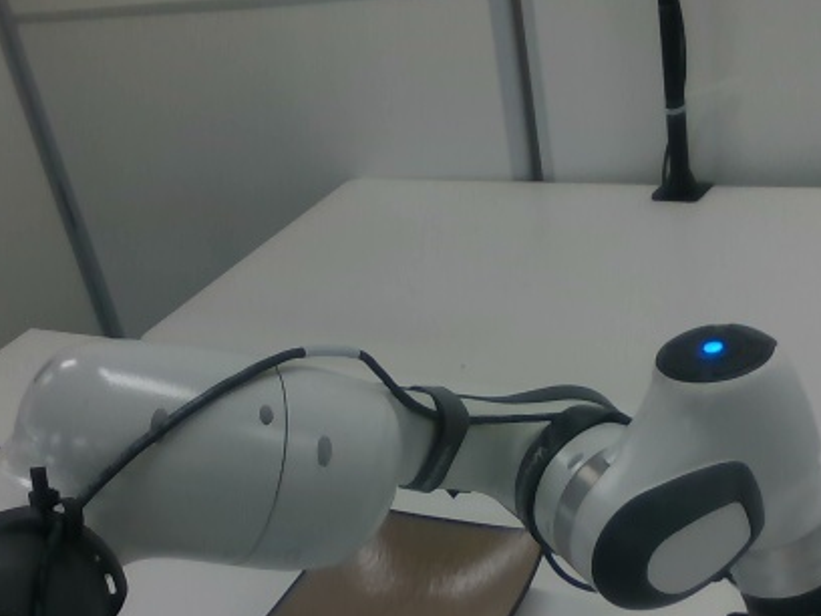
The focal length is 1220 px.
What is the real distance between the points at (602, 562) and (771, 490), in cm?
11.4
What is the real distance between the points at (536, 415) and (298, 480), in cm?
24.7
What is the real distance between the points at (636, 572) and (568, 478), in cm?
7.3
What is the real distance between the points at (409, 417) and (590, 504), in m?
0.118
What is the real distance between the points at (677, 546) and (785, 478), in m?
0.085
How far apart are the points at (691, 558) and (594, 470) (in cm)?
7.6
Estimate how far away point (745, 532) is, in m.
0.717
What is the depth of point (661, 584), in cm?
71.1
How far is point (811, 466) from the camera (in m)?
0.737
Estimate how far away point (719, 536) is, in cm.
70.8
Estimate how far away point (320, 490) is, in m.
0.586
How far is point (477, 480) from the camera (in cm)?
78.4
